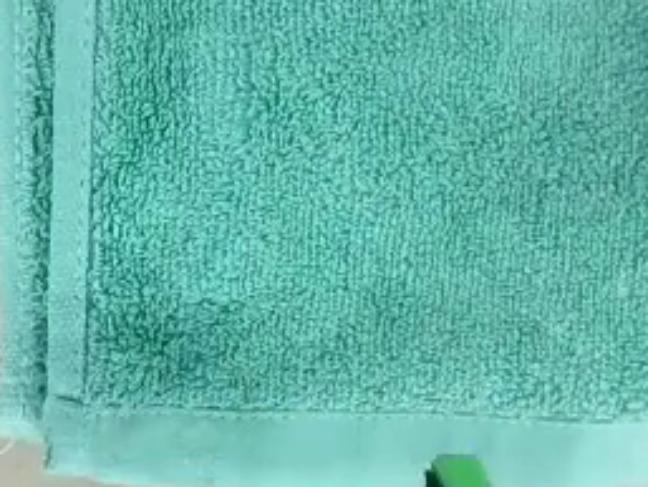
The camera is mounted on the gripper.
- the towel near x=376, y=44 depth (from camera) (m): 0.18
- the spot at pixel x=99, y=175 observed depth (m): 0.18
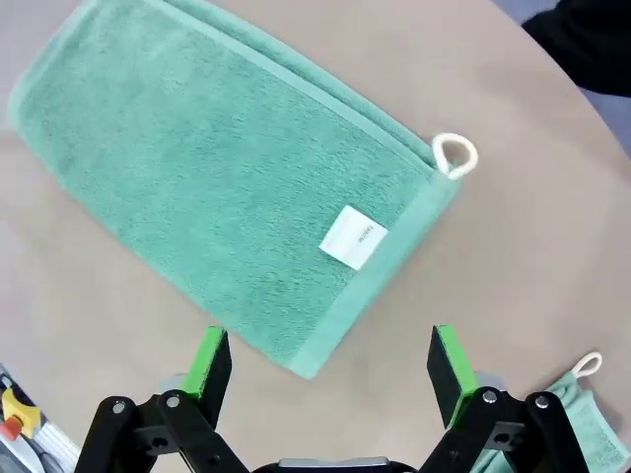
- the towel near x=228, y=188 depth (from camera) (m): 0.24
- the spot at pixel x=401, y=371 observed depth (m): 0.25
